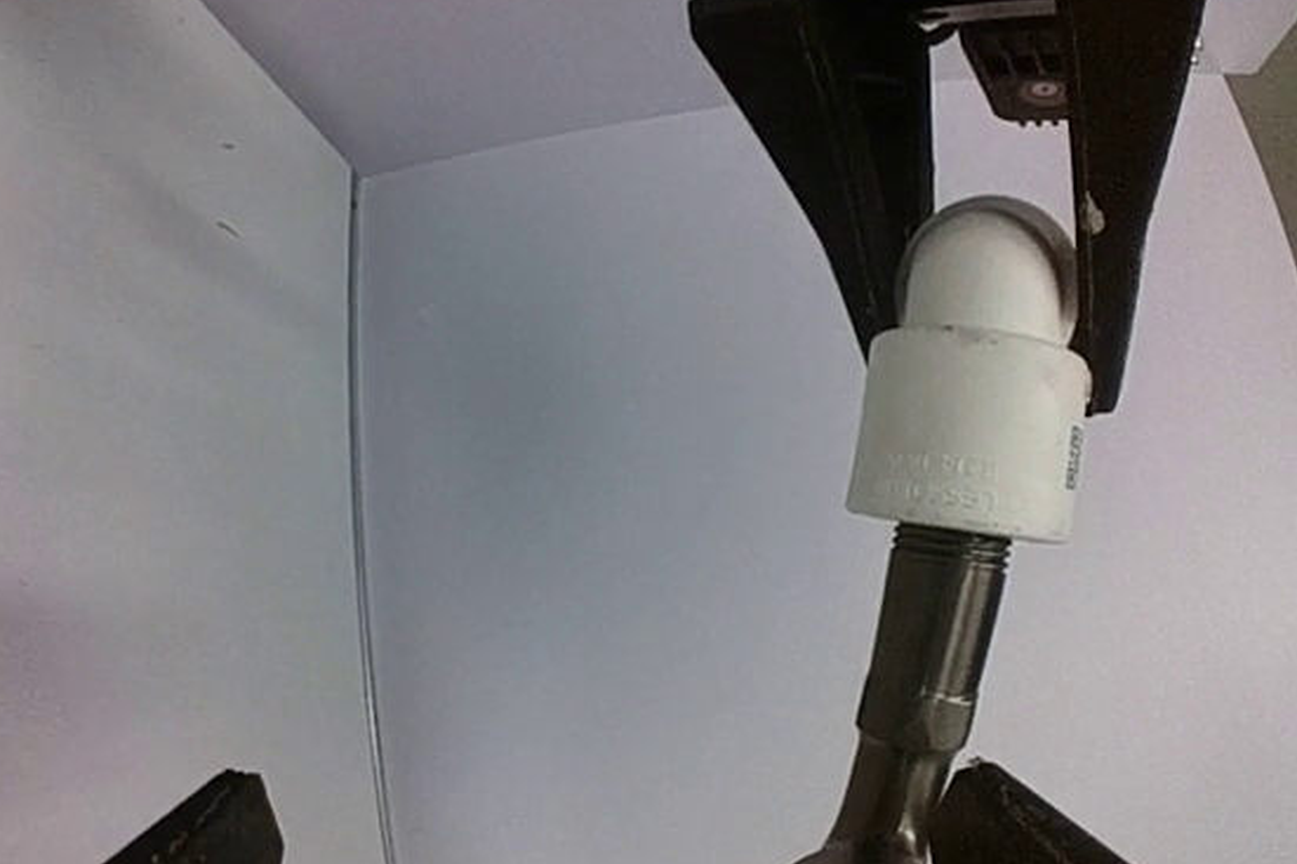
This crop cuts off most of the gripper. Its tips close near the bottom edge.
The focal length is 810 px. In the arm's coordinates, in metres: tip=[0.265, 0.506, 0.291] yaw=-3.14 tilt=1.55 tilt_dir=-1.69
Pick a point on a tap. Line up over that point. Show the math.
Tap: pixel (933, 655)
Going straight down, the gripper lands: left of the image
Gap right in the image ≈ 0.003 m
Gap up in the image ≈ 0.021 m
Image right, in the arm's axes = (cos(yaw), sin(yaw)) = (cos(-3.14), sin(-3.14)) = (-1.000, -0.002)
Image up, in the arm's axes = (-sin(yaw), cos(yaw)) = (0.002, -1.000)
Move = gap right × image right + gap up × image up = 0.003 × (-1.000, -0.002) + 0.021 × (0.002, -1.000) = (-0.003, -0.021) m
Goal = tip + move = (0.265, 0.506) + (-0.003, -0.021) = (0.262, 0.485) m
Distance to move = √((-0.003)² + (-0.021)²) = 0.021 m
Lined up before moving (within 0.02 m)? 0.021 ≥ 0.02, so no
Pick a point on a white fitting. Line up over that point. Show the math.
White fitting: pixel (973, 443)
Going straight down, the gripper lands: left of the image
Gap right in the image ≈ -0.022 m, ignoring height (the point only appears right of the landing spot because of the viewpoint)
Gap up in the image ≈ 0.036 m
Image right, in the arm's axes = (cos(yaw), sin(yaw)) = (cos(-3.14), sin(-3.14)) = (-1.000, -0.002)
Image up, in the arm's axes = (-sin(yaw), cos(yaw)) = (0.002, -1.000)
Move = gap right × image right + gap up × image up = -0.022 × (-1.000, -0.002) + 0.036 × (0.002, -1.000) = (0.022, -0.036) m
Goal = tip + move = (0.265, 0.506) + (0.022, -0.036) = (0.287, 0.470) m
Distance to move = √(0.022² + (-0.036)²) = 0.042 m
Lined up before moving (within 0.02 m)? 0.042 ≥ 0.02, so no
